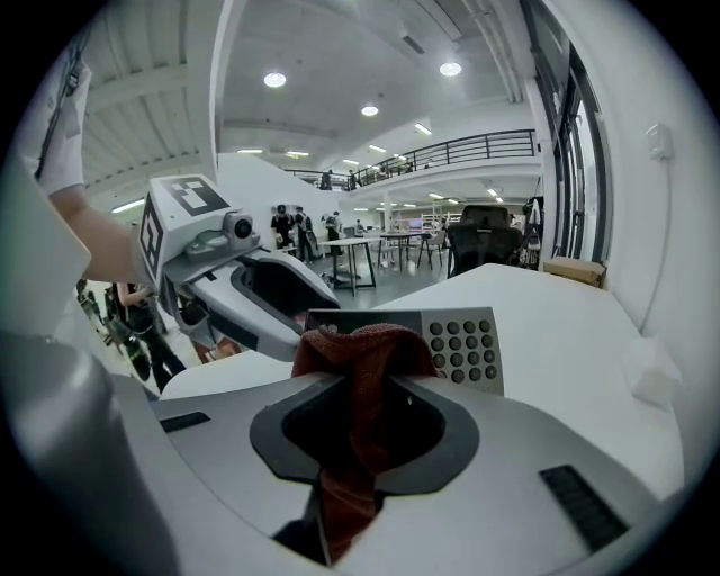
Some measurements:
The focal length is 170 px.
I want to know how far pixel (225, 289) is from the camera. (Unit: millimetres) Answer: 98 mm
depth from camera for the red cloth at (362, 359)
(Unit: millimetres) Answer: 95 mm
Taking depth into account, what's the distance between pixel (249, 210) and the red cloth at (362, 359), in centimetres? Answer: 529.7 cm
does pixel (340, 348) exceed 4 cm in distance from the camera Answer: Yes
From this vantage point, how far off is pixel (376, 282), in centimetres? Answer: 303.2 cm
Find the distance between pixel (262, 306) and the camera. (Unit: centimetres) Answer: 10.5 cm
